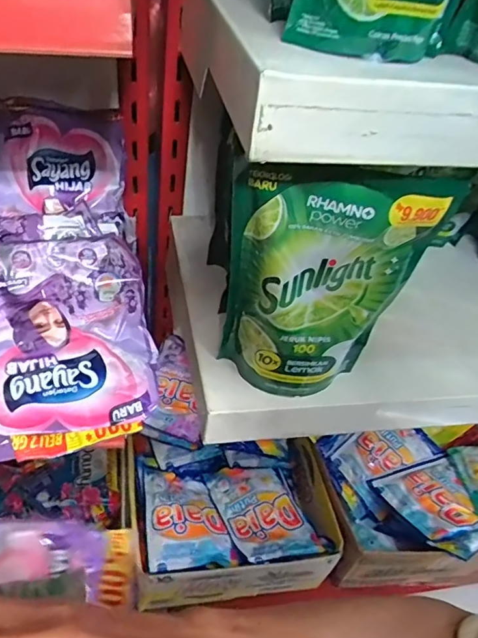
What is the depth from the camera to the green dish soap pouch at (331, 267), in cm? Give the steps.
Edge pixels: (232, 189), (470, 189)
Physical span across the line of sight ≈ 18.0 cm
Span in pixels = 470 - 232 = 238 px
Focal length ≈ 480 px
Depth = focal length × physical span / span in pixels = 480 × 18.0 / 238 = 36.3 cm
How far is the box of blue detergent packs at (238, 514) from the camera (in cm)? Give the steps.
Edge pixels: (136, 538), (342, 538)
Physical span across the line of sight ≈ 25.9 cm
Span in pixels = 342 - 136 = 206 px
Depth = focal length × physical span / span in pixels = 480 × 25.9 / 206 = 60.3 cm
